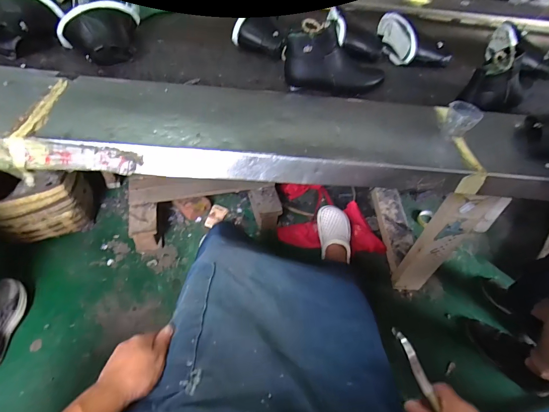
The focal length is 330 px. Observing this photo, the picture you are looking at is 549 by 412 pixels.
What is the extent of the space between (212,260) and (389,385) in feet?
1.18

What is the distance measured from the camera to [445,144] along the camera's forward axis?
69.6 centimetres

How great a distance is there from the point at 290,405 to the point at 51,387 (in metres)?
0.87

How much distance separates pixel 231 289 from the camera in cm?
57.2

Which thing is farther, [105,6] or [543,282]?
[543,282]

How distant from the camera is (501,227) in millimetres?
1552

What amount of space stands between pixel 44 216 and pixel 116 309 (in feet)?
1.40

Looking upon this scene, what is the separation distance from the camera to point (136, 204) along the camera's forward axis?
1.25 metres

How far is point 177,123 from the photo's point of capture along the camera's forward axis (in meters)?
0.64

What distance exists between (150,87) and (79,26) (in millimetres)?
266

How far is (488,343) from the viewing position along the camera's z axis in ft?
3.64

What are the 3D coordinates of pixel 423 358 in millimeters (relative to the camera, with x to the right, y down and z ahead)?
(524, 533, 1151)

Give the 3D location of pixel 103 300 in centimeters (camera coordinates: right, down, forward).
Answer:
(-58.7, 32.4, 112.9)

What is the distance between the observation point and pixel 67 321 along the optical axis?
1.06 m

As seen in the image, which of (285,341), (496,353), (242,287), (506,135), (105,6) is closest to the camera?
(285,341)

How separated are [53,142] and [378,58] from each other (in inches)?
32.86

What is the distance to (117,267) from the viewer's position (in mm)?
1214

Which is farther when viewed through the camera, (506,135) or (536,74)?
(536,74)

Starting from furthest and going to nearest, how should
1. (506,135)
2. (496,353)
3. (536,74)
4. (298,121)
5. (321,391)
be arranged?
(496,353), (536,74), (506,135), (298,121), (321,391)

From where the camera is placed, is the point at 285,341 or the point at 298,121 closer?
the point at 285,341

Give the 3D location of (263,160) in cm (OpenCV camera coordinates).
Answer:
(-2.0, -8.1, 59.4)

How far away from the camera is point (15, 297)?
1.04 meters

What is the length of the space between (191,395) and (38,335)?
0.89 m
